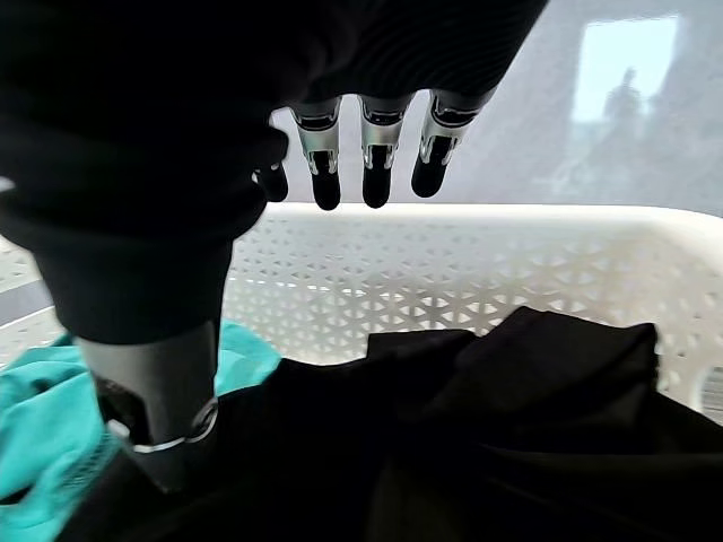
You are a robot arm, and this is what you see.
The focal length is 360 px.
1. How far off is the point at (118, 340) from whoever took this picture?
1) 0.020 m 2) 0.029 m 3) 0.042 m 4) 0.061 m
4) 0.061 m
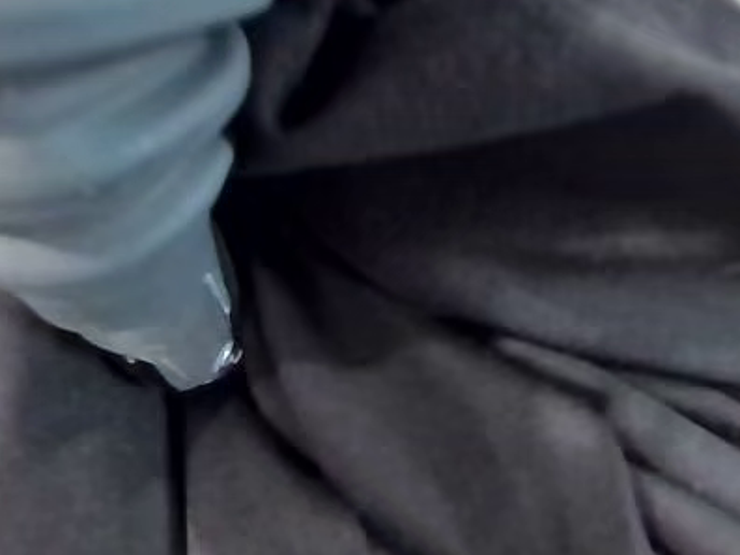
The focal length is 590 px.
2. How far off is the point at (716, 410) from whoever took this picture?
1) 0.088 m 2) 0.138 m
1) 0.088 m
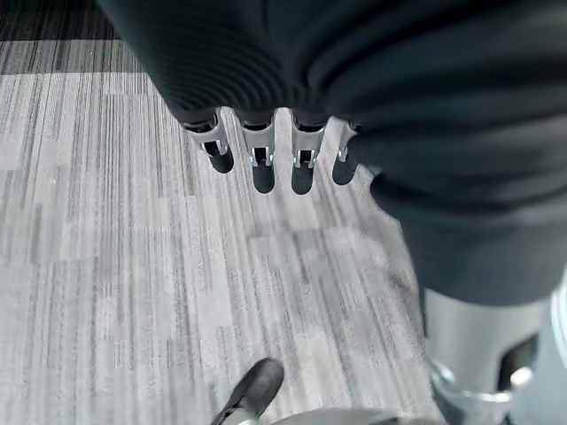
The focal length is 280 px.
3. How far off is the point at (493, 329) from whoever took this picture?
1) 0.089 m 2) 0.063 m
1) 0.089 m
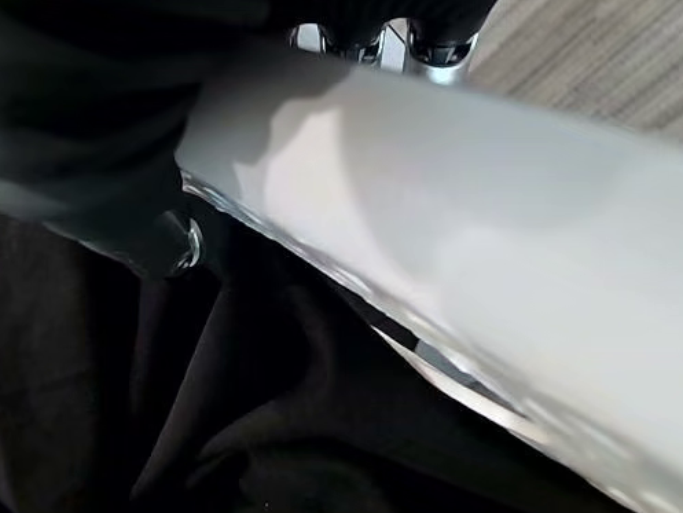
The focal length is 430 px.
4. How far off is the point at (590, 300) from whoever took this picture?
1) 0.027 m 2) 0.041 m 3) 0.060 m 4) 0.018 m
3) 0.060 m
